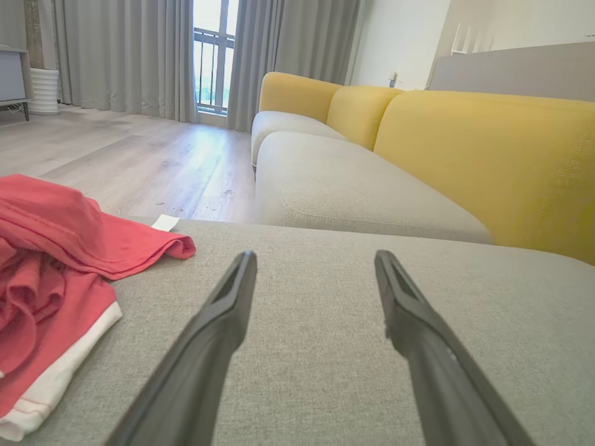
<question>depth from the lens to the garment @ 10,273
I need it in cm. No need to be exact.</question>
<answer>19 cm from the camera.</answer>
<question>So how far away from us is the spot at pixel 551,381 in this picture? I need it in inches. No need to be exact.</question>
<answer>It's roughly 9 in from the lens.</answer>
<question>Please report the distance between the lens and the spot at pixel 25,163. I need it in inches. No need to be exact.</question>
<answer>Approximately 60 in.</answer>
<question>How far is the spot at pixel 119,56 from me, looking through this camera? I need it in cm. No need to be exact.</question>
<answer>It's about 316 cm away.</answer>
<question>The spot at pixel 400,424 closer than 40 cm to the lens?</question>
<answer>yes</answer>
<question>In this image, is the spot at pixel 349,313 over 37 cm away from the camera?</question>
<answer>no</answer>
